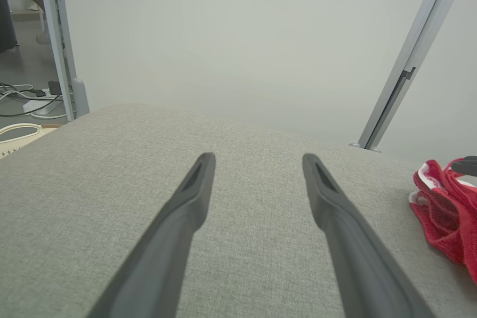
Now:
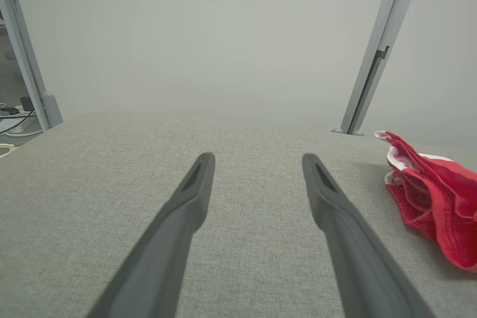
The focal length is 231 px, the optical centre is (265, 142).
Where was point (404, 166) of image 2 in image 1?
[433, 185]
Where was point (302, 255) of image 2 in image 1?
[330, 261]
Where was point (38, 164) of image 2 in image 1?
[78, 147]
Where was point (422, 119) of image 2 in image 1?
[441, 142]
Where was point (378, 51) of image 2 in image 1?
[404, 71]
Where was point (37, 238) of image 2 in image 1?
[80, 217]
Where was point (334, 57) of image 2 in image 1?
[360, 73]
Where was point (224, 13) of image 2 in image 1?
[258, 20]
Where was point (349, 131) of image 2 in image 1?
[367, 147]
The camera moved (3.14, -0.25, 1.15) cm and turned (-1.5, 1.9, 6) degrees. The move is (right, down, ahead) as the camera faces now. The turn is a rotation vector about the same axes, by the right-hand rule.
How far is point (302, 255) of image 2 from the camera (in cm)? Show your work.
In image 1: (330, 261)
Lens distortion: small
Without the rotation = (330, 261) rotated by (1.5, -1.9, -6) degrees = (333, 246)
Disparity in x = 333 - 302 = 31 px
Pixels from centre = 333 - 265 = 68 px
Depth = (focal length · move right - pixels from centre · move ahead) / disparity = (231 · 3.14 - 68 · 1.15) / 31 = (725.34 - 78.2) / 31 = 647.14 / 31 = 20.9 cm
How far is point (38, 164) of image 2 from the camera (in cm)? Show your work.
In image 1: (78, 147)
Lens distortion: too large to triangulate
Estimated depth ≈ 28.3 cm
